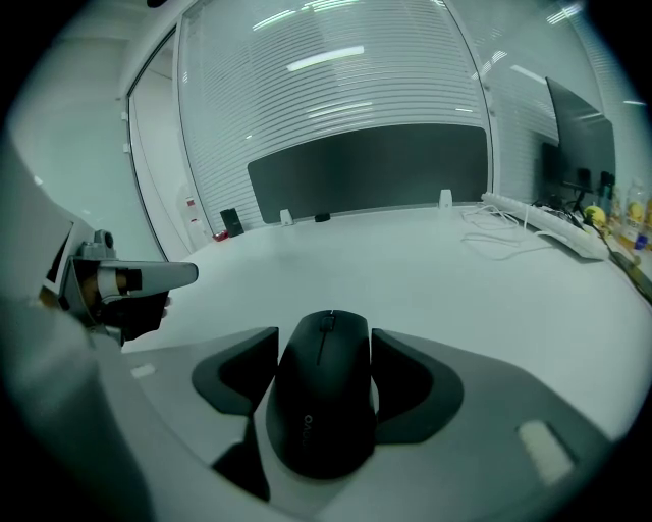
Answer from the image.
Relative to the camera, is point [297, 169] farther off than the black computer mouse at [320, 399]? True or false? True
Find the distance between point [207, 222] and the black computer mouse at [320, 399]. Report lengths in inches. 34.8 in
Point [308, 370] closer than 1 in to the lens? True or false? False
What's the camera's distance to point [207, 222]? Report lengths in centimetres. 66.3 cm
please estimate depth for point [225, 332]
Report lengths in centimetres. 15.4 cm
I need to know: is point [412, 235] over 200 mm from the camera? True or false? True
